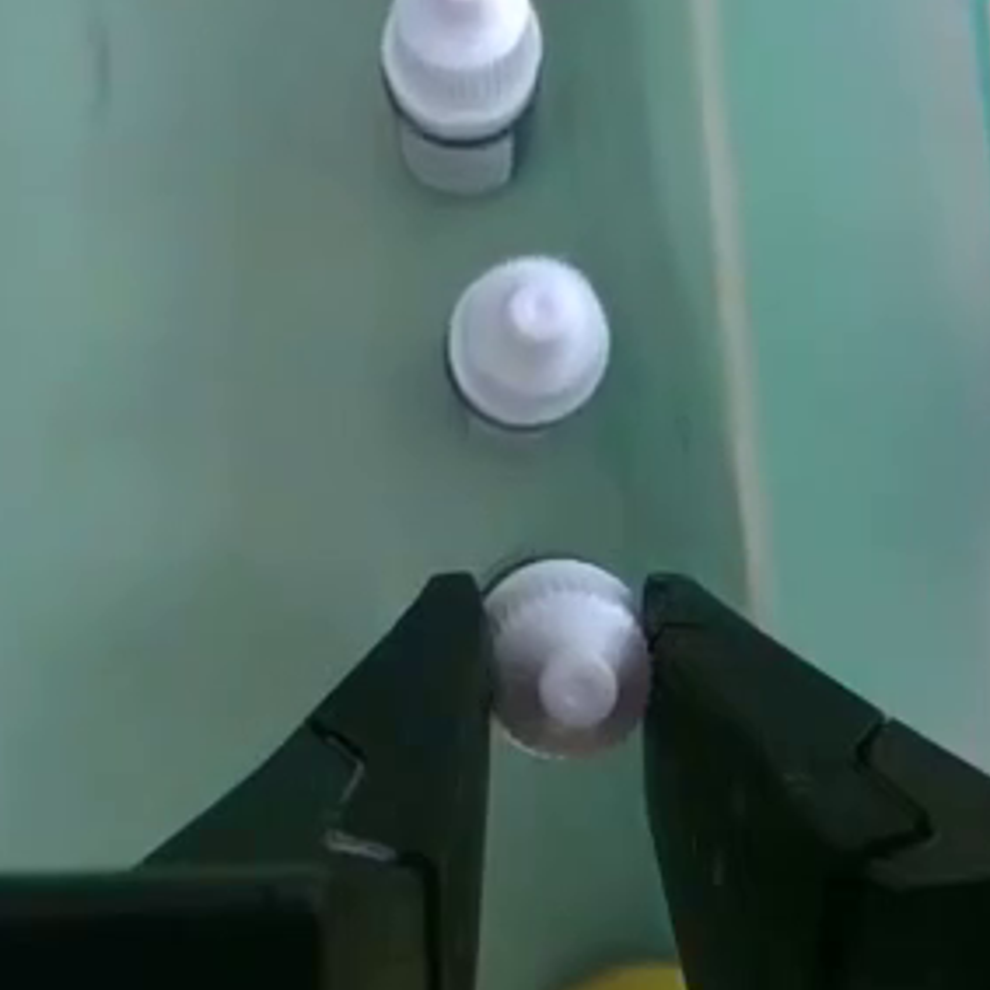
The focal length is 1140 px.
The true width of the cap located at (529, 330) is 1.7 cm.
Comparing the cap located at (529, 330) and the green tray located at (15, 470), the more distant object is the green tray.
A straight line from the cap located at (529, 330) to the green tray located at (15, 470) would be 8.3 cm long.
